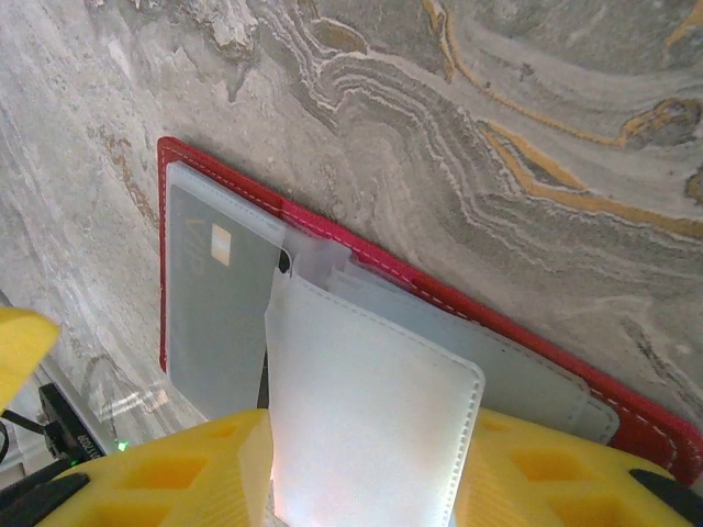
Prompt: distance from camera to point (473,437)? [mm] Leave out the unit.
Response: 75

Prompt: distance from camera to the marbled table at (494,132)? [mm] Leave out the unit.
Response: 78

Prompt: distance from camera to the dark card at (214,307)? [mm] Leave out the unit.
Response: 148

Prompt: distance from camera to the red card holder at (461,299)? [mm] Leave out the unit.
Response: 90

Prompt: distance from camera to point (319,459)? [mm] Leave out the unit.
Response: 114

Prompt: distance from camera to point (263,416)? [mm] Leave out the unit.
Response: 87

